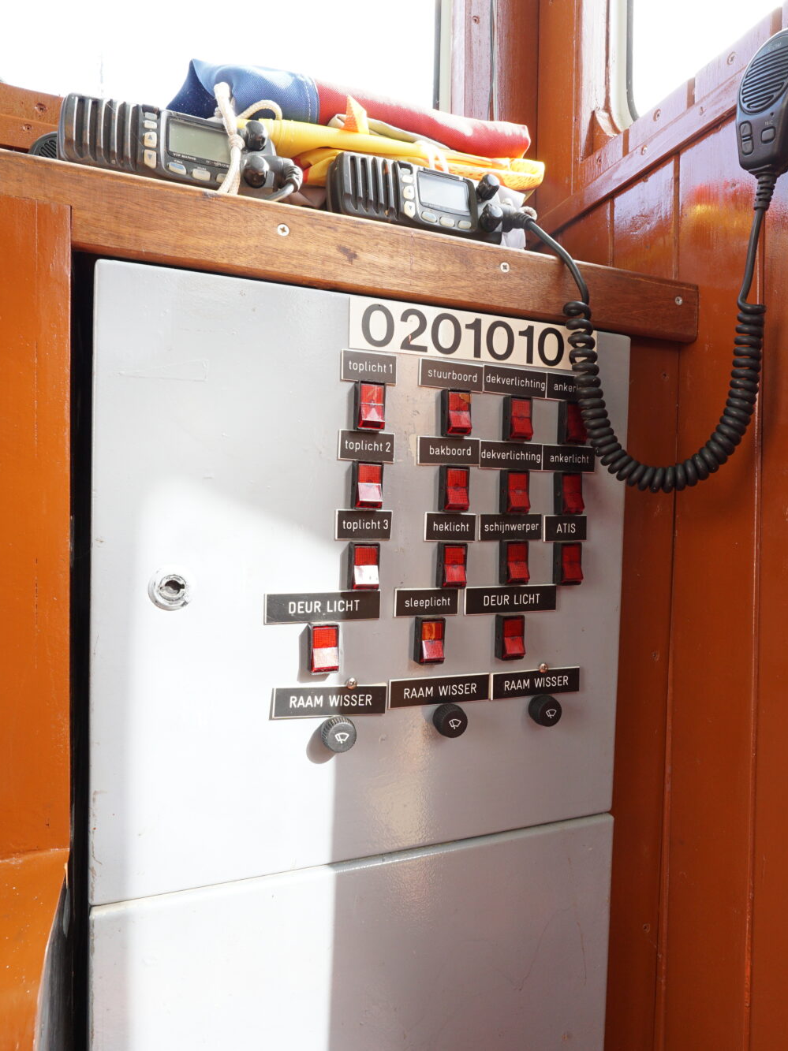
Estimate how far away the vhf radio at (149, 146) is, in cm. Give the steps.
Edge pixels: (44, 134), (301, 184)
Physical size ≈ 21.6 cm
Size in the image = √((301 - 44)² + (184 - 134)²) = 262 px
Focal length ≈ 660 px
Depth = focal length · physical size / size in the image = 660 · 21.6 / 262 = 54.4 cm
